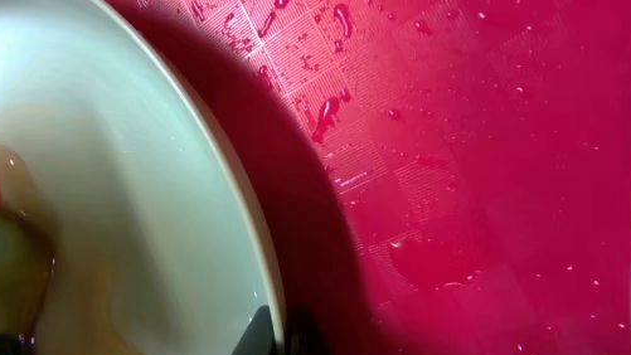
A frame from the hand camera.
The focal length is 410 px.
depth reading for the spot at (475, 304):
8.2 cm
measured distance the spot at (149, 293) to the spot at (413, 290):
6.9 cm
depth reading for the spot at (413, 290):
8.5 cm
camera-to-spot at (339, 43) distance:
8.1 cm
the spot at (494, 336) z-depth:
8.2 cm
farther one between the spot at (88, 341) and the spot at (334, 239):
the spot at (88, 341)
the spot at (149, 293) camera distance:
10.7 cm
